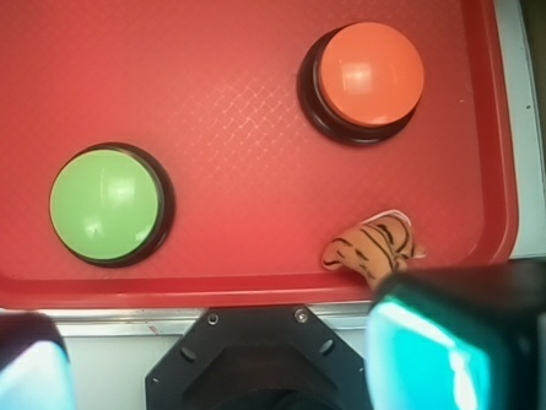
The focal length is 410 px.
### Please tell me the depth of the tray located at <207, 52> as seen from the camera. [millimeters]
The depth is 290 mm.

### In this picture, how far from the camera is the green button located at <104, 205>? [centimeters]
24.3 cm.

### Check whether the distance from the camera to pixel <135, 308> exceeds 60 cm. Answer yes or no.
No.

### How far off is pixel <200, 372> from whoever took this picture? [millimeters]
I'd estimate 257 mm.

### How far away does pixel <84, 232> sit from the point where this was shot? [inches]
I'd estimate 9.5 in.

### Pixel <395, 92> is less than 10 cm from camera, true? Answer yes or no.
No.

